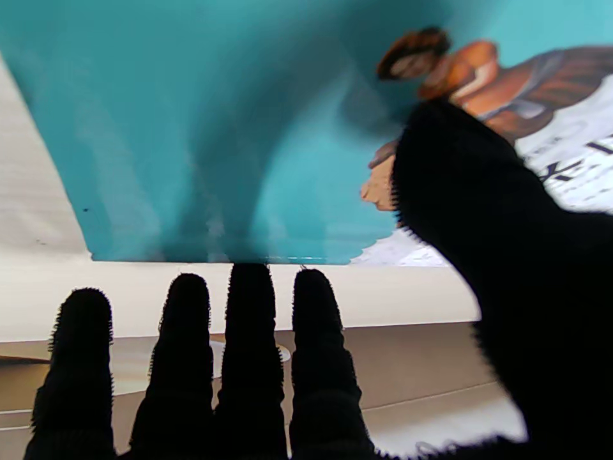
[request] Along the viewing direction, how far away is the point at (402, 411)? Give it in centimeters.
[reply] It's about 42.5 cm away.
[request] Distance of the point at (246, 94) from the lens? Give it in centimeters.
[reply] Close to 7.3 cm.
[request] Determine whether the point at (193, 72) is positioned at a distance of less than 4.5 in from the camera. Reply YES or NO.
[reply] YES.
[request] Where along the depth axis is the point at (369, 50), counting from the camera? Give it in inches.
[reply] Looks like 2.6 in.
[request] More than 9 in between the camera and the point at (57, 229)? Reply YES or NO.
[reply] NO.
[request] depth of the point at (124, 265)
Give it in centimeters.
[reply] Approximately 15.6 cm.
